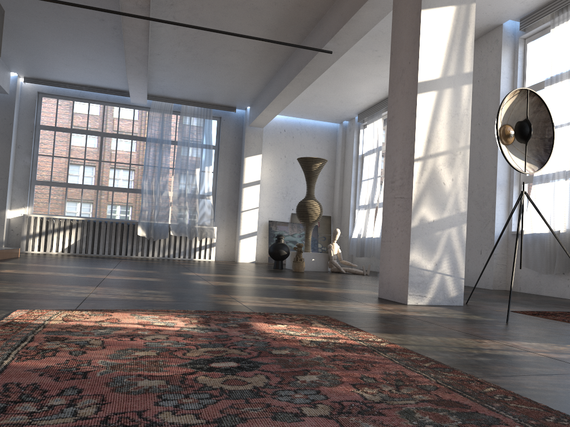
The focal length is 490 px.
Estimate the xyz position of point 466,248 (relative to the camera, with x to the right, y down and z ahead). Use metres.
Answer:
(2.55, 0.39, 7.81)

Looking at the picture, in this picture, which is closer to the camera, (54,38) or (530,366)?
(530,366)

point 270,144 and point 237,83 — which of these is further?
point 270,144

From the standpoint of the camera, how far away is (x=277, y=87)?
9.92 m

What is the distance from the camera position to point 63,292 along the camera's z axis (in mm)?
3839

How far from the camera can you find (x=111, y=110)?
1198 centimetres

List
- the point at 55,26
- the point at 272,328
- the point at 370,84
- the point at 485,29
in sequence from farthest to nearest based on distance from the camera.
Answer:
the point at 370,84 → the point at 55,26 → the point at 485,29 → the point at 272,328

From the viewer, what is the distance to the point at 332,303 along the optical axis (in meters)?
4.09

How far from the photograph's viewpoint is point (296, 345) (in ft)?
7.20

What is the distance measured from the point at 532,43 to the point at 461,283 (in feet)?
15.1

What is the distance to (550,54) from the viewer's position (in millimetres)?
6743

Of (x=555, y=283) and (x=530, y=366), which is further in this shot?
(x=555, y=283)

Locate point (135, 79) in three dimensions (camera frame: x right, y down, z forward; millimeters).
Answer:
(-3274, -2787, 9460)

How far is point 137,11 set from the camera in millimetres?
6612

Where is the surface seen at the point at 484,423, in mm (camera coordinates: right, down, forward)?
(478, 533, 1319)

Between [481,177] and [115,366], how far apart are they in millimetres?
6905

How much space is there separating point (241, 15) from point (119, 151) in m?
5.87

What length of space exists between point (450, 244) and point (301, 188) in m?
9.14

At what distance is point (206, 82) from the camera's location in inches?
426

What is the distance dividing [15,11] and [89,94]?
402 cm

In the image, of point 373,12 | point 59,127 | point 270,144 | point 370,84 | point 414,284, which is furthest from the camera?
point 270,144

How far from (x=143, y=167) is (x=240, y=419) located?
1162 centimetres

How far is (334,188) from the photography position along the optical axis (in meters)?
13.8
